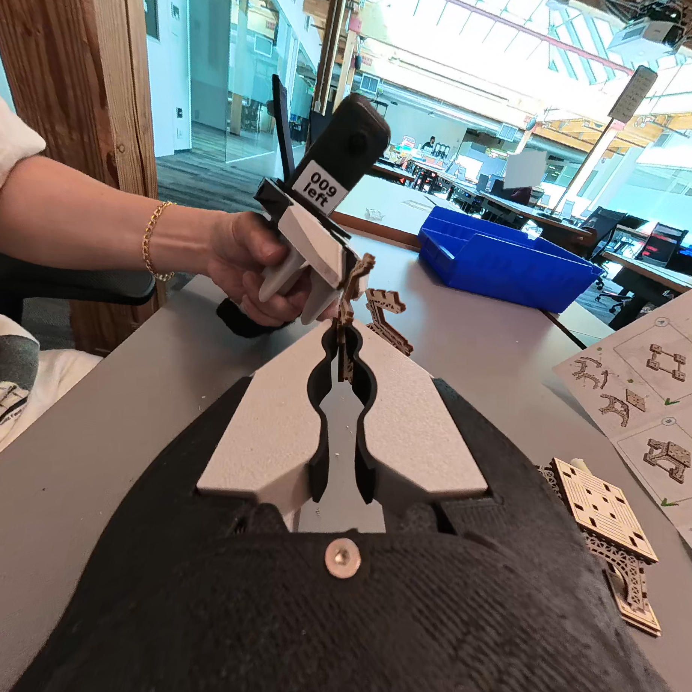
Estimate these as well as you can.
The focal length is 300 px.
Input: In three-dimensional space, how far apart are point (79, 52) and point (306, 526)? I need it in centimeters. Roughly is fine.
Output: 83
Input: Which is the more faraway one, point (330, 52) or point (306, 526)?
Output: point (330, 52)
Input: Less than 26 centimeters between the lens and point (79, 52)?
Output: No.
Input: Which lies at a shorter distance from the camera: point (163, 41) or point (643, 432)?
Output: point (643, 432)
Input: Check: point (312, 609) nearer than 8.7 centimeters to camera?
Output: Yes.
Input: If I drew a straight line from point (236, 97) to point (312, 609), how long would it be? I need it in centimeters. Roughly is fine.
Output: 610
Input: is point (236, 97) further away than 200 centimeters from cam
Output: Yes.
